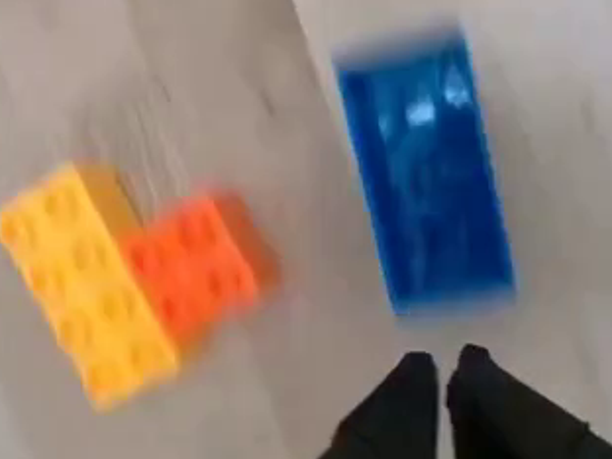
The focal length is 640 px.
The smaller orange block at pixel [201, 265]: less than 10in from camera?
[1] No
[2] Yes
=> [2] Yes
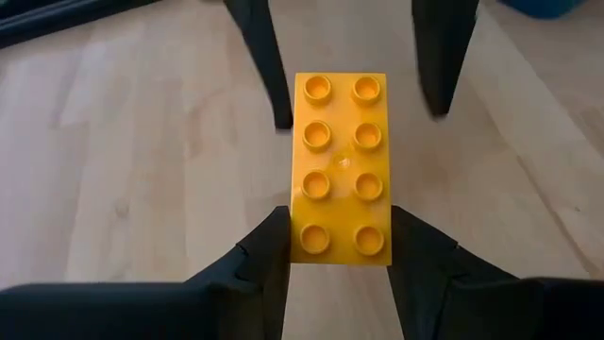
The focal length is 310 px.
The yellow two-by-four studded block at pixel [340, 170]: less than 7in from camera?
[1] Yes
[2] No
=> [1] Yes
